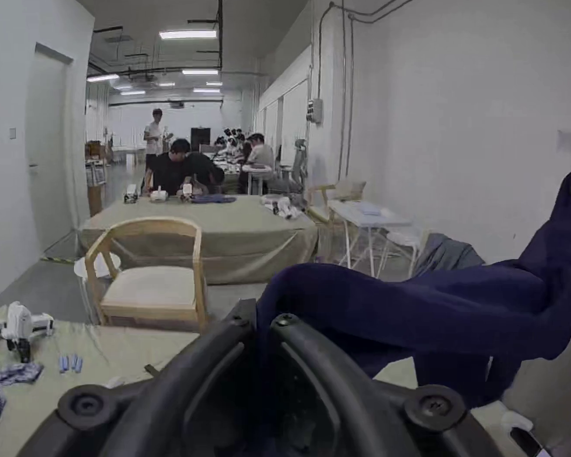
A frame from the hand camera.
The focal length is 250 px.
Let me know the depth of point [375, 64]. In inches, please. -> Roughly 116.6 in.
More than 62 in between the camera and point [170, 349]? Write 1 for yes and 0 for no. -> 0
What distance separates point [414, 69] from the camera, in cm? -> It's about 229.6 cm away.
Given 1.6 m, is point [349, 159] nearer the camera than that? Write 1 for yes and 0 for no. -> 0
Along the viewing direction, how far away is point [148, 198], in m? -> That's 2.561 m.
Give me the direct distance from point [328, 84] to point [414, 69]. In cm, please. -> Approximately 138.2 cm.
